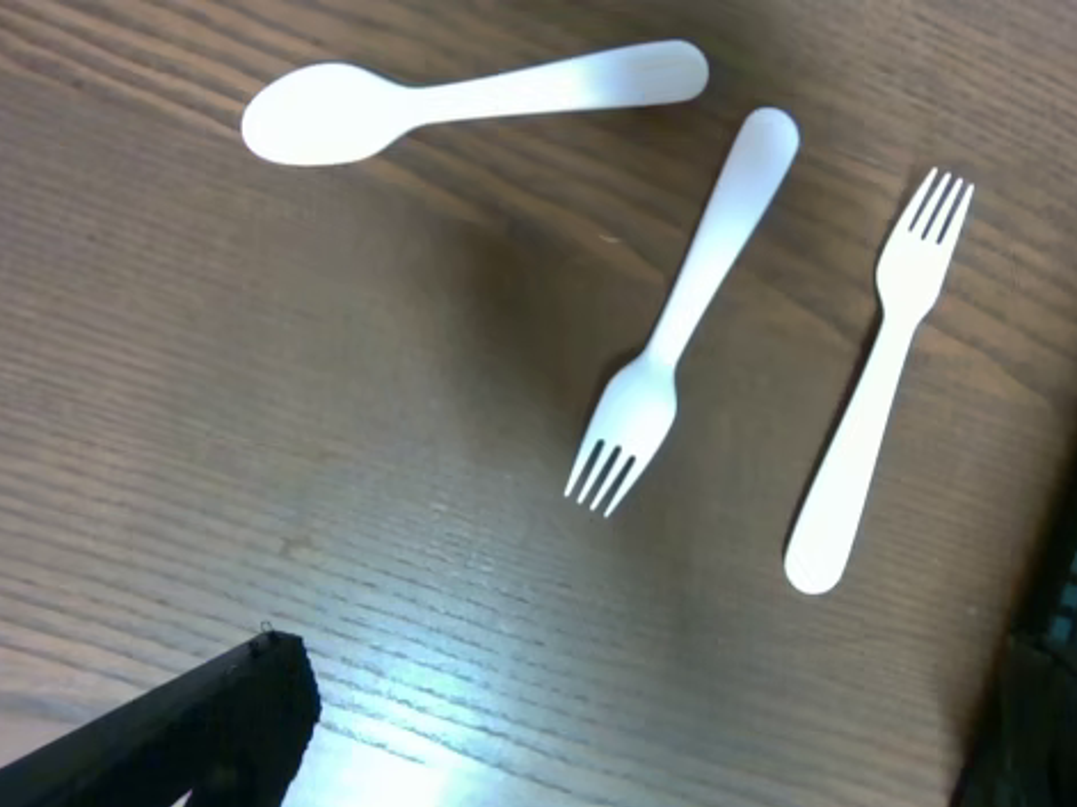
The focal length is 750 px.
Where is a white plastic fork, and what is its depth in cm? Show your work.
Position in the image: (931, 220)
Endpoints: (805, 590), (943, 174)
Apparent size = √((943 − 805)² + (590 − 174)²) = 438 px
Actual size ≈ 16.8 cm
Depth = focal length × actual size ÷ apparent size = 750 × 16.8 ÷ 438 = 28.8 cm
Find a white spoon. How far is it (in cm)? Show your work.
Position in the image: (332, 113)
Endpoints: (244, 122), (708, 75)
Apparent size = √((708 − 244)² + (122 − 75)²) = 466 px
Actual size ≈ 16.0 cm
Depth = focal length × actual size ÷ apparent size = 750 × 16.0 ÷ 466 = 25.8 cm
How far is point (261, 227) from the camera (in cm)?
24.5
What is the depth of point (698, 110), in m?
0.272
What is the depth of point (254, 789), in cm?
8.5
